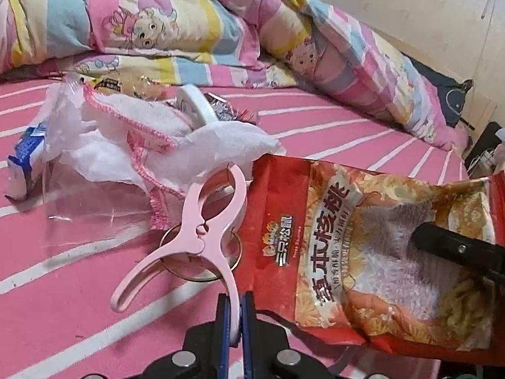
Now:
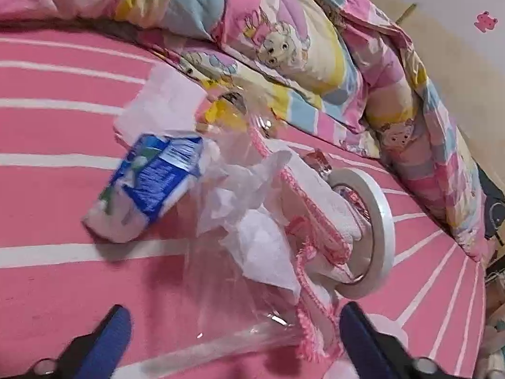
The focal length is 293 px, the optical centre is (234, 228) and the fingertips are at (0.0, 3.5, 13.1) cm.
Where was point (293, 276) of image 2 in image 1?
[132, 172]
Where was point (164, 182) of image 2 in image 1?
[29, 145]
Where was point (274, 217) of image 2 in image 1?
[112, 141]
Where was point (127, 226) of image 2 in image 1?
[18, 180]
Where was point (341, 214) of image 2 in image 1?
[168, 119]
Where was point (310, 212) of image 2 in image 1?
[130, 126]
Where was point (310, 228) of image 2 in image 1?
[137, 137]
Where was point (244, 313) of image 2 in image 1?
[125, 217]
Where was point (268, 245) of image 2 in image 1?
[108, 158]
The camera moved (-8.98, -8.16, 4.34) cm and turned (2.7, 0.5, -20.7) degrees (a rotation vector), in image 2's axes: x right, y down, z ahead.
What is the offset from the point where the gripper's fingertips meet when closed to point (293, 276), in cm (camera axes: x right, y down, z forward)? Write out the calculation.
Same point in image 1: (132, 172)
Lens distortion: small
Corrected for the turn = (132, 172) rotated by (-2.7, -0.5, 20.7) degrees = (154, 153)
Shift in x = 154 − 293 = -139 px
Pixels from centre = 154 − 234 = -80 px
Depth = (focal length × move right − pixels from centre × move ahead) / shift = (293 × (-8.98) − (-80) × 4.34) / (-139) = (-2631.14 − (-347.2)) / (-139) = -2283.94 / (-139) = 16.4 cm
Right of the camera = (x − centre x) × depth / focal length = (293 − 234) × 16.4 / 293 = 3.3 cm
Down from the camera = (y − centre y) × depth / focal length = (276 − 228) × 16.4 / 293 = 2.7 cm
From the fingertips = (right, down, depth) − fingertips = (3.3, 2.7, 16.4) − (0.0, 3.5, 13.1) = (3.3, -0.8, 3.3) cm
Between the fingers? no
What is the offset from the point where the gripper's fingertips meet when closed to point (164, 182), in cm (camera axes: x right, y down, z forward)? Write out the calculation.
Same point in image 1: (29, 145)
Lens distortion: too large to triangulate
Depth ≈ 13.0 cm
Right of the camera = (x − centre x) × depth / focal length = (164 − 234) × 13.0 / 293 = -3.1 cm
Down from the camera = (y − centre y) × depth / focal length = (182 − 228) × 13.0 / 293 = -2.0 cm
From the fingertips = (right, down, depth) − fingertips = (-3.1, -2.0, 13.0) − (0.0, 3.5, 13.1) = (-3.1, -5.5, -0.1) cm
Between the fingers? no
